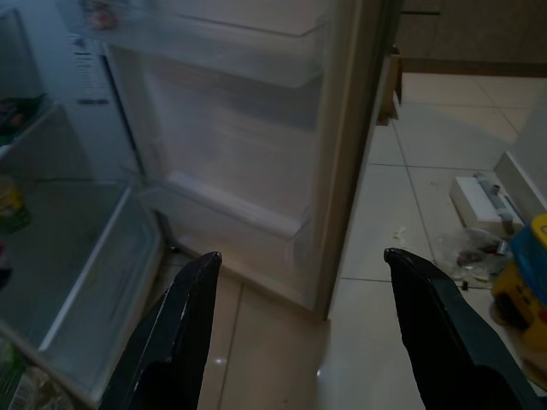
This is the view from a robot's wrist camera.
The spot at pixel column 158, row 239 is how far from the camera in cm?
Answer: 104.5 centimeters.
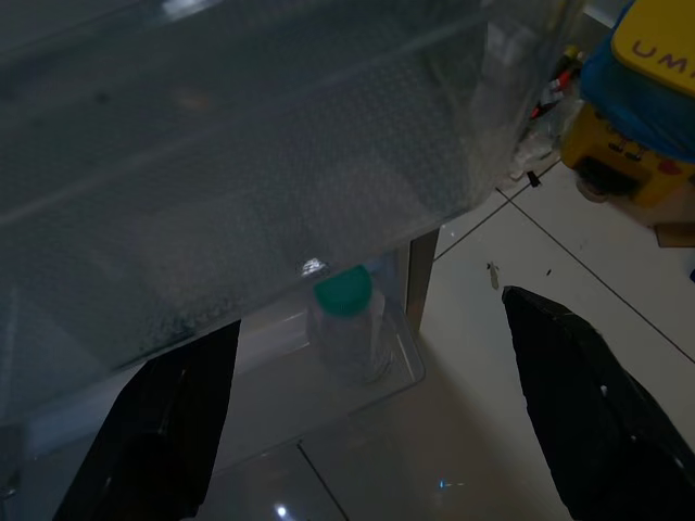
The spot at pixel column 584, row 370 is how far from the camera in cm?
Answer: 7.5 centimeters.
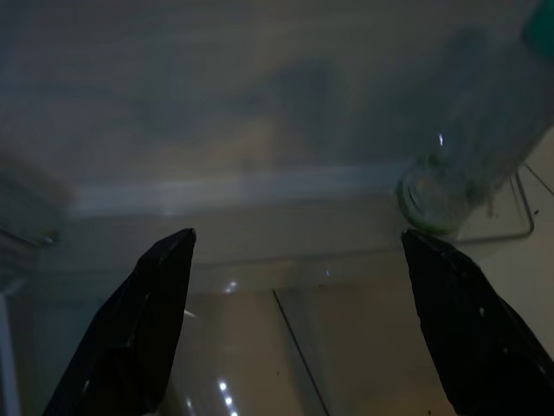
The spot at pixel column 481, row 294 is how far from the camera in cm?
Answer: 7.5 centimeters.
